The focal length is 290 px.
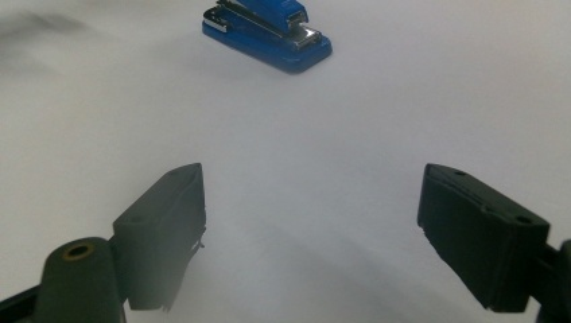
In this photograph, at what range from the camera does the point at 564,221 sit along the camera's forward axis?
0.444 feet

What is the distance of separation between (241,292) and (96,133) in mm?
154

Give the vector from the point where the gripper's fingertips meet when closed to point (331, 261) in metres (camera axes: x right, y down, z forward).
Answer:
(0.012, 0.037, 0.019)

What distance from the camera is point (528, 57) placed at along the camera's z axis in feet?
0.717

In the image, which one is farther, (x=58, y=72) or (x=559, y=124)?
(x=58, y=72)

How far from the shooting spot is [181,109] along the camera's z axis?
8.29 inches

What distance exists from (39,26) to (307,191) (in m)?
0.377

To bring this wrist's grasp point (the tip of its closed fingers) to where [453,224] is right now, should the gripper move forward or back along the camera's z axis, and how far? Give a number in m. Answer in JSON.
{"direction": "back", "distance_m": 0.034}

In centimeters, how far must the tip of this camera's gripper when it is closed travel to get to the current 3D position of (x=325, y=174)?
5.3

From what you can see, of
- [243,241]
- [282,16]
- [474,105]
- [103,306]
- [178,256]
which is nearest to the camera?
[103,306]

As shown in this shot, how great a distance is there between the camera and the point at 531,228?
0.063m

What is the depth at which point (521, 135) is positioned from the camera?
0.558ft

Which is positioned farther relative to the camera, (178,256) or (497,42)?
(497,42)

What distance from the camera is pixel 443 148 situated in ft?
0.553

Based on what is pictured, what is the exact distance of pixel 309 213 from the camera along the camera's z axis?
0.148m

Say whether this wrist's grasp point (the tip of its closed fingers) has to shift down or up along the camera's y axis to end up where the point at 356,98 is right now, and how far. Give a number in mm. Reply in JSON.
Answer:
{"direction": "up", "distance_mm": 52}

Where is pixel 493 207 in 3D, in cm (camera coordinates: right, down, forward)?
(5.0, 1.1, 6.9)

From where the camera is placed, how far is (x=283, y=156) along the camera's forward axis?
174 mm

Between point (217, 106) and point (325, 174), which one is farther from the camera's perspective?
point (217, 106)

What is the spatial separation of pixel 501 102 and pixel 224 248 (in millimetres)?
195

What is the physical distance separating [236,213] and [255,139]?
0.176 ft

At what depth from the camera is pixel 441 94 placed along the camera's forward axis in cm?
19.8

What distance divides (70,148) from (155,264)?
0.578ft

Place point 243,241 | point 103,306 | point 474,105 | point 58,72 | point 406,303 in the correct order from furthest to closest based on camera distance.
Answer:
1. point 58,72
2. point 474,105
3. point 243,241
4. point 406,303
5. point 103,306

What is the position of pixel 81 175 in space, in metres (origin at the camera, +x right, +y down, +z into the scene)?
(-0.124, 0.008, 0.177)

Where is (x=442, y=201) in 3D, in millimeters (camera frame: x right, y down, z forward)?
(45, 11, 82)
